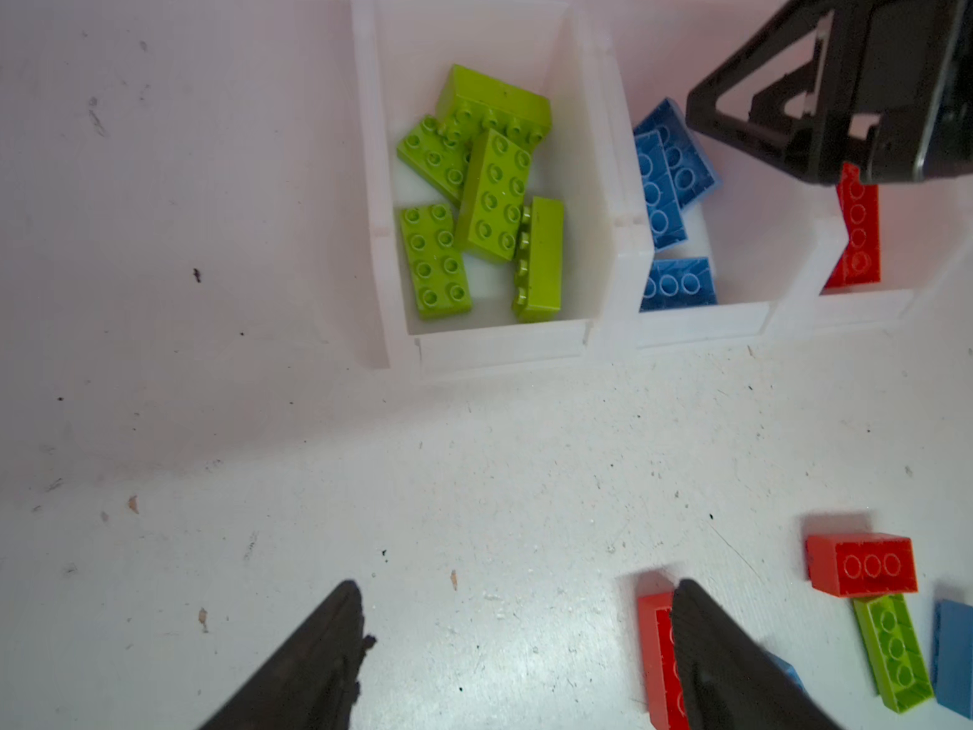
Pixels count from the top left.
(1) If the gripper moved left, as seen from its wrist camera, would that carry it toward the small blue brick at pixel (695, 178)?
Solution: No.
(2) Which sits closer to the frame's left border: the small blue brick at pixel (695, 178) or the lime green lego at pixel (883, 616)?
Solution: The small blue brick.
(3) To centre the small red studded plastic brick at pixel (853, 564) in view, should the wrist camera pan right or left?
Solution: Right.
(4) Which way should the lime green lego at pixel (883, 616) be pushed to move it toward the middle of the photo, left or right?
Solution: Left.
